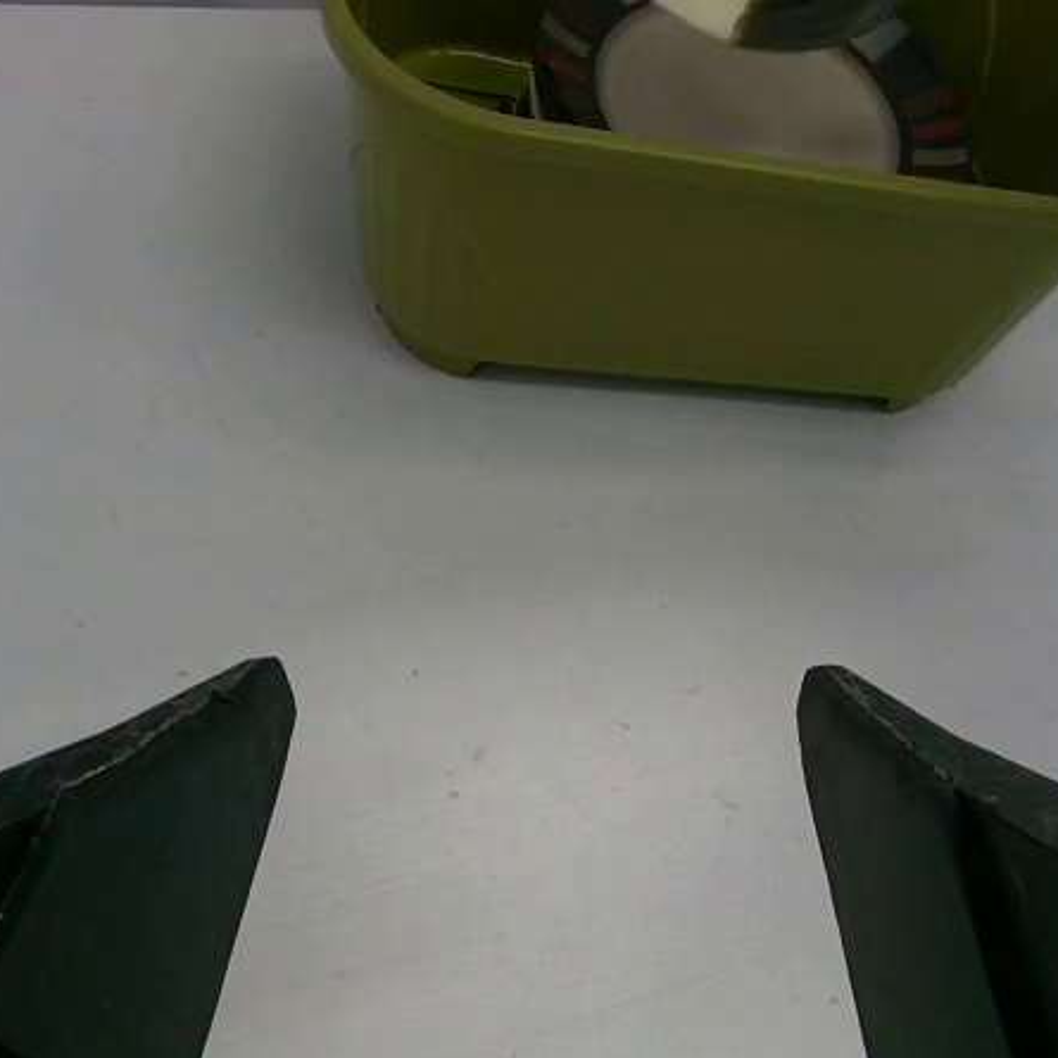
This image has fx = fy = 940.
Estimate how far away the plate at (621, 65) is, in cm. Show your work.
Real span ≈ 22.1 cm
Opposite edges: (536, 48), (963, 104)
Span in pixels = √((963 − 536)² + (104 − 48)²) = 431 px
Depth = focal length × real span ÷ span in pixels = 940 × 22.1 ÷ 431 = 48.2 cm
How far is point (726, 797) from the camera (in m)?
0.41
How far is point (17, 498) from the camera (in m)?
0.40
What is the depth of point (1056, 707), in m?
0.46
